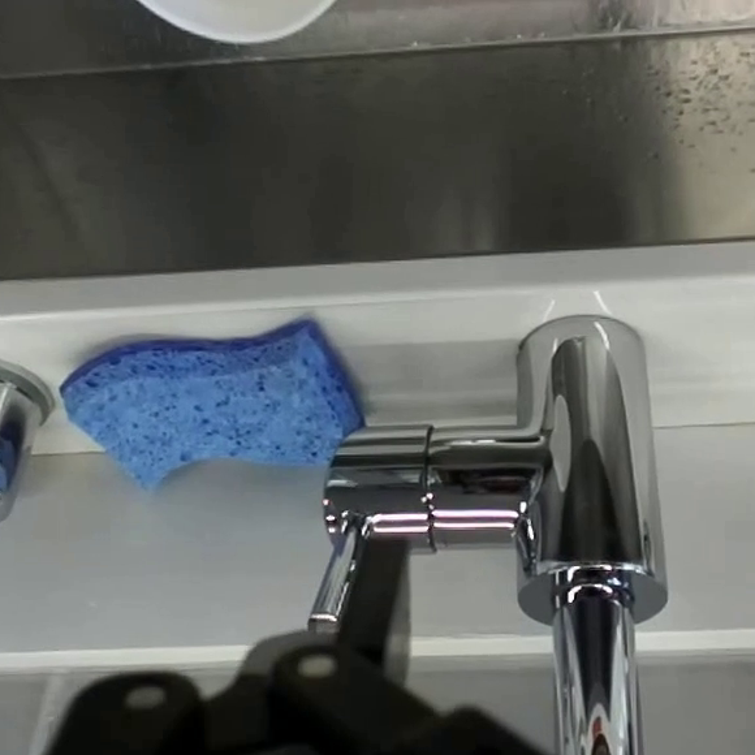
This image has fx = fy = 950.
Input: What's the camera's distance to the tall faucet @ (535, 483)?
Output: 34.1 cm
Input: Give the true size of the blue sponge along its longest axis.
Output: 11.2 cm
